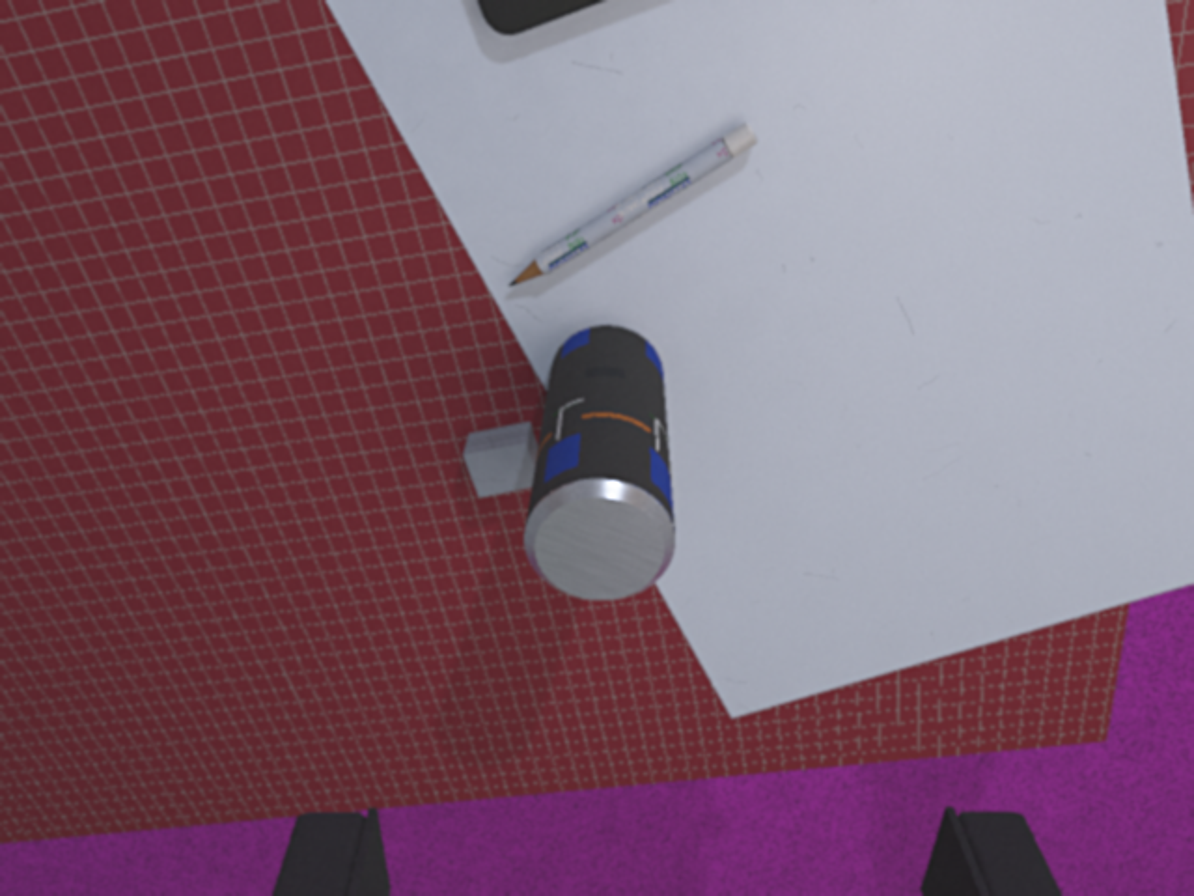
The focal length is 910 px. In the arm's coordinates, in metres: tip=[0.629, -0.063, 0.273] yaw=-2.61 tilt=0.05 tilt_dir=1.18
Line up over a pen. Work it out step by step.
Pen: at (640, 202)
Going straight down, the gripper lands at: (638, 183)
Error right in the image ≈ 0.001 m
Error up in the image ≈ -0.005 m
Image right, in the arm's axes = (cos(yaw), sin(yaw)) = (cos(-2.61), sin(-2.61)) = (-0.862, -0.507)
Image up, in the arm's axes = (-sin(yaw), cos(yaw)) = (0.507, -0.862)
Move = error right × image right + error up × image up = 0.001 × (-0.862, -0.507) + (-0.005) × (0.507, -0.862) = (-0.003, 0.004) m
Target = tip + move = (0.629, -0.063) + (-0.003, 0.004) = (0.626, -0.059) m
Distance to move = √((-0.003)² + 0.004²) = 0.005 m
Lined up before moving (within 0.02 m)? 0.005 < 0.02, so yes
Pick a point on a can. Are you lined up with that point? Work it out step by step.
Can: at (603, 469)
Going straight down, the gripper lands at: (638, 183)
Error right in the image ≈ -0.011 m
Error up in the image ≈ -0.062 m
Image right, in the arm's axes = (cos(yaw), sin(yaw)) = (cos(-2.61), sin(-2.61)) = (-0.862, -0.507)
Image up, in the arm's axes = (-sin(yaw), cos(yaw)) = (0.507, -0.862)
Move = error right × image right + error up × image up = -0.011 × (-0.862, -0.507) + (-0.062) × (0.507, -0.862) = (-0.022, 0.059) m
Target = tip + move = (0.629, -0.063) + (-0.022, 0.059) = (0.607, -0.004) m
Distance to move = √((-0.022)² + 0.059²) = 0.063 m
Lined up (within 0.02 m)? 0.063 ≥ 0.02, so no
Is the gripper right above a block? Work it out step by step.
Block: at (502, 458)
Going straight down, the gripper lands at: (638, 183)
Error right in the image ≈ -0.060 m
Error up in the image ≈ -0.126 m
Image right, in the arm's axes = (cos(yaw), sin(yaw)) = (cos(-2.61), sin(-2.61)) = (-0.862, -0.507)
Image up, in the arm's axes = (-sin(yaw), cos(yaw)) = (0.507, -0.862)
Move = error right × image right + error up × image up = -0.060 × (-0.862, -0.507) + (-0.126) × (0.507, -0.862) = (-0.012, 0.139) m
Target = tip + move = (0.629, -0.063) + (-0.012, 0.139) = (0.617, 0.076) m
Distance to move = √((-0.012)² + 0.139²) = 0.140 m
Lined up (within 0.02 m)? 0.140 ≥ 0.02, so no
